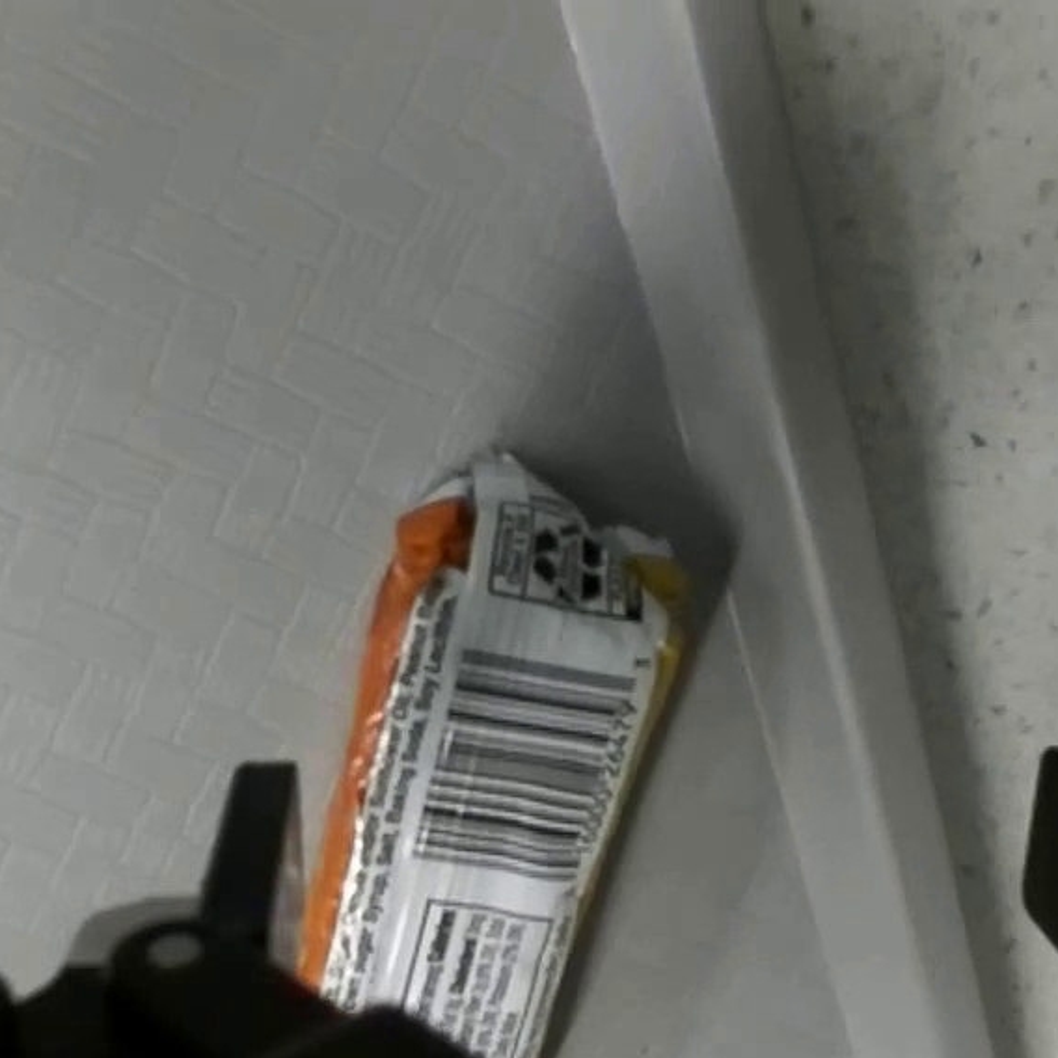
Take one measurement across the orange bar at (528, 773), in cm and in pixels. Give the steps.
True size ≈ 4.1 cm
Endpoints: (353, 712), (627, 808)
Size in the image = √((627 − 353)² + (808 − 712)²) = 290 px
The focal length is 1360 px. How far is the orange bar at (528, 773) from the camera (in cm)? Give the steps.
Distance from the camera = focal length × true size / size in the image = 1360 × 4.1 / 290 = 19.2 cm
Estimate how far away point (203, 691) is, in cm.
21.1
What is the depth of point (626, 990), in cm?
23.6
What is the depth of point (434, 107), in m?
0.18
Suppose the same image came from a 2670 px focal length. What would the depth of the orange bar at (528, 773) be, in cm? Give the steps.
Distance from the camera = focal length × true size / size in the image = 2670 × 4.1 / 290 = 37.7 cm
